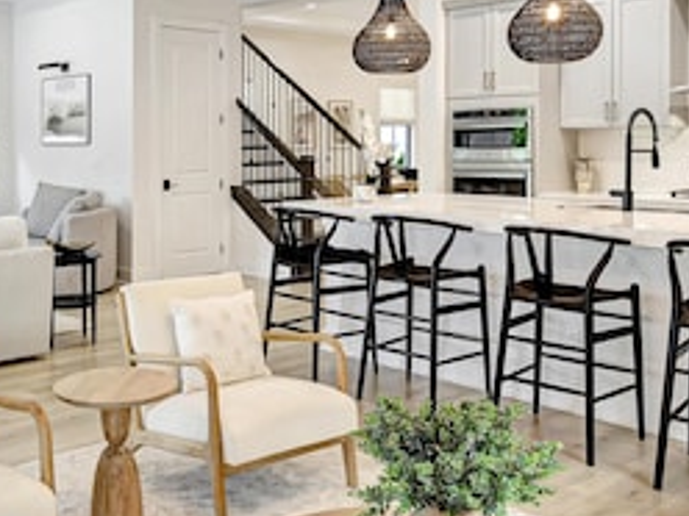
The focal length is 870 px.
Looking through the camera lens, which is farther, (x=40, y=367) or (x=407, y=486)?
(x=40, y=367)

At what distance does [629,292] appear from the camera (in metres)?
4.17

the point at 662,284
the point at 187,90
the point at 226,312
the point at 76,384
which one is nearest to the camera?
the point at 76,384

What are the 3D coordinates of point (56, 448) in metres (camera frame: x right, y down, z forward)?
(-1.31, 0.86, 3.85)

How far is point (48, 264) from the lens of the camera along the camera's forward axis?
16.9ft

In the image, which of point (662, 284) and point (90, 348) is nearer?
point (662, 284)

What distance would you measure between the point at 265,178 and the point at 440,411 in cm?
760

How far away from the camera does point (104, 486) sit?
9.44 ft

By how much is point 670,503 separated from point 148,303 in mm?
2115

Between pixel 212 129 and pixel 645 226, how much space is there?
501 centimetres

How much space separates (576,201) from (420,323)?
67.9 inches

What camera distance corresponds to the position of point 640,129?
688 centimetres

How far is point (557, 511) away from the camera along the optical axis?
3493 millimetres

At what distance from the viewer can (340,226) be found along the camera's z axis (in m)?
5.68

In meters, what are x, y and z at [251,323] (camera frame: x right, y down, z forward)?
(-0.40, 0.27, 3.61)

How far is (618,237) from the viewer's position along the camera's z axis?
407 centimetres

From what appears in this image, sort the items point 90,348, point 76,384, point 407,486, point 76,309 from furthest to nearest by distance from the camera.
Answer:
1. point 76,309
2. point 90,348
3. point 76,384
4. point 407,486

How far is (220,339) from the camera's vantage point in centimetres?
348

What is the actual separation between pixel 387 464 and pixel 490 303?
3.27 metres

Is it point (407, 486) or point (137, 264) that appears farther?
point (137, 264)

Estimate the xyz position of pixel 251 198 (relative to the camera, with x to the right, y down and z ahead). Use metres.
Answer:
(-0.96, -0.60, 8.65)

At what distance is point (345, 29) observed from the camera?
11938mm

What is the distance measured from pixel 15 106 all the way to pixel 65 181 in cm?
131
